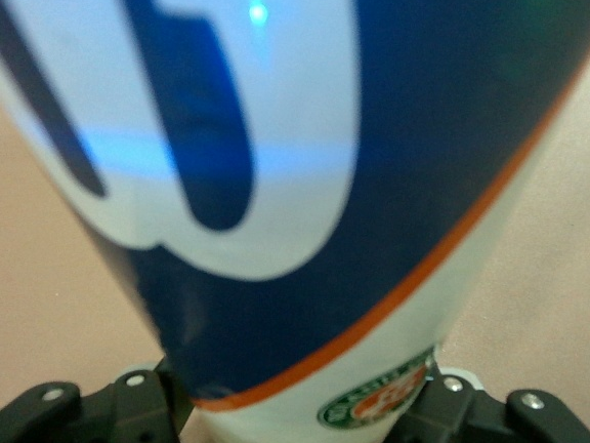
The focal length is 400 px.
Is the small round green-rimmed emblem near 379,397 to the gripper's left or to its right? Answer: Right for the small round green-rimmed emblem near 379,397.
How far is the small round green-rimmed emblem near 379,397 from where the picture was taken? Answer: I'd estimate 8.4 centimeters.
